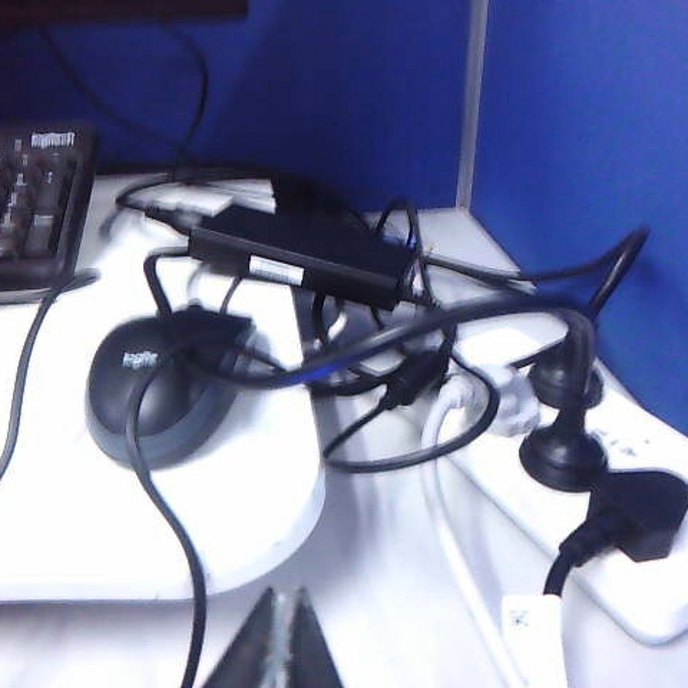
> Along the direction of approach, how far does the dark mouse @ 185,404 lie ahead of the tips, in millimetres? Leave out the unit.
136
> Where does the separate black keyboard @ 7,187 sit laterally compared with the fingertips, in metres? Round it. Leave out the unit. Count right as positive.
-0.21
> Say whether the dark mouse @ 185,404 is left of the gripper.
Yes
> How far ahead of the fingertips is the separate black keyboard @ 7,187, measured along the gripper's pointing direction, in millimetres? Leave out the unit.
343
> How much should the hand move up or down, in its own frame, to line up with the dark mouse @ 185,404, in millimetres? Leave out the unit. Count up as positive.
-69
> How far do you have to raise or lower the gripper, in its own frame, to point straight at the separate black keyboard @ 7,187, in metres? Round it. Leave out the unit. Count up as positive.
-0.05
